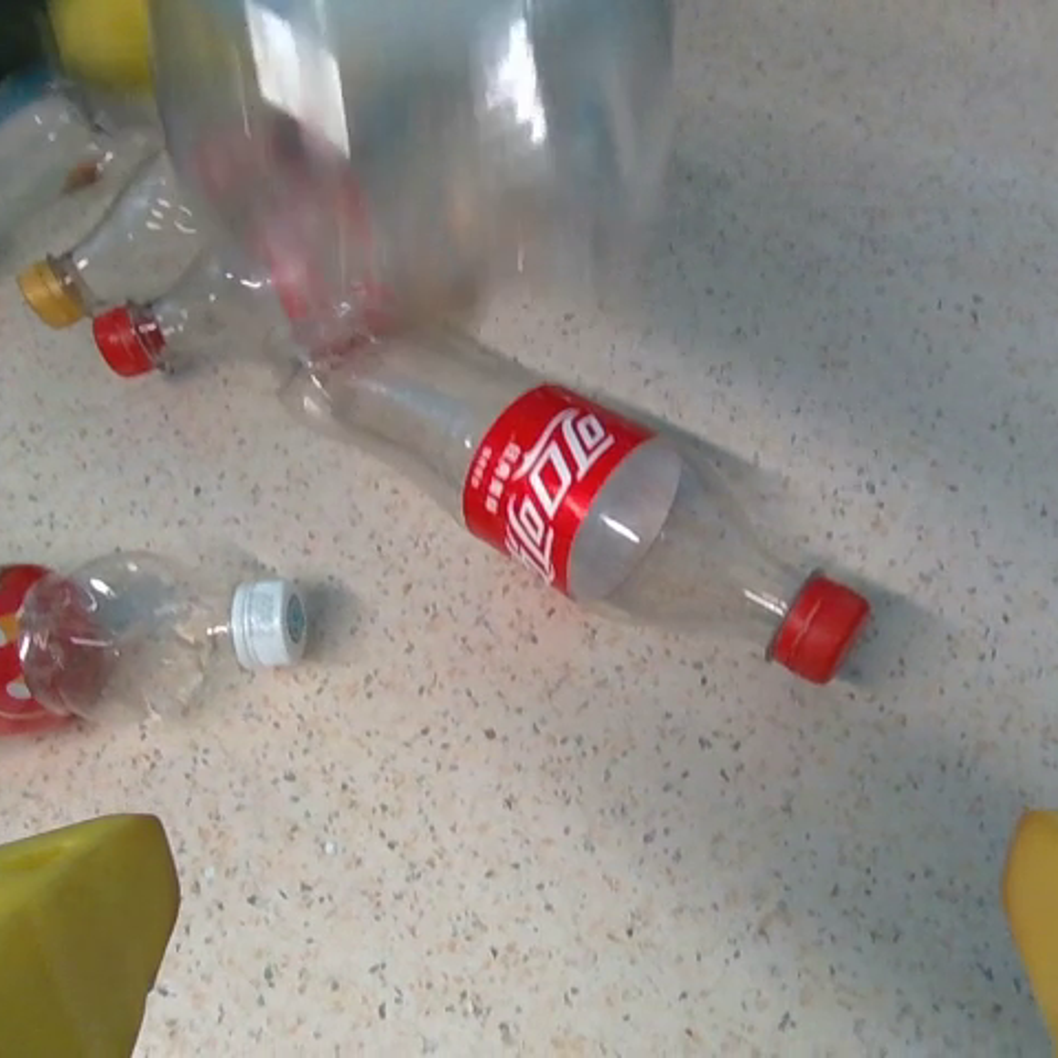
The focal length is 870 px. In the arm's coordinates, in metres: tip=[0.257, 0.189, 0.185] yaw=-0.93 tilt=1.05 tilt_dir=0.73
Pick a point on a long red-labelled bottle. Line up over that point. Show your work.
Long red-labelled bottle: at (607, 508)
Where the gripper would land: (680, 1009)
Offset right in the image ~ -0.010 m
Offset up in the image ~ 0.129 m
Image right, in the arm's axes = (cos(yaw), sin(yaw)) = (cos(-0.93), sin(-0.93)) = (0.598, -0.802)
Image up, in the arm's axes = (-sin(yaw), cos(yaw)) = (0.802, 0.598)
Move = offset right * image right + offset up * image up = -0.010 * (0.598, -0.802) + 0.129 * (0.802, 0.598) = (0.097, 0.085) m
Target = tip + move = (0.257, 0.189) + (0.097, 0.085) = (0.354, 0.274) m
Distance to move = sqrt(0.097**2 + 0.085**2) = 0.129 m
Lined up to begin with (within 0.02 m)? 0.129 >= 0.02, so no
